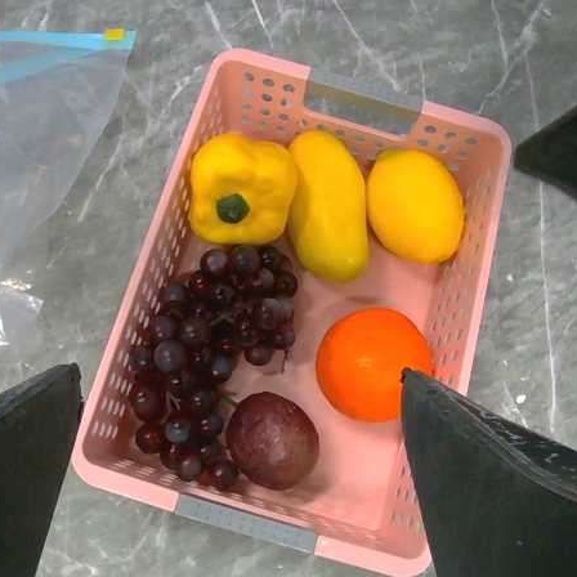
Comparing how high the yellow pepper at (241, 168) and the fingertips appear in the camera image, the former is higher.
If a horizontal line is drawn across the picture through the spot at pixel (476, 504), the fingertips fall above it.
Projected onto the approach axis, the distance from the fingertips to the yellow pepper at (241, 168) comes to 208 millimeters.
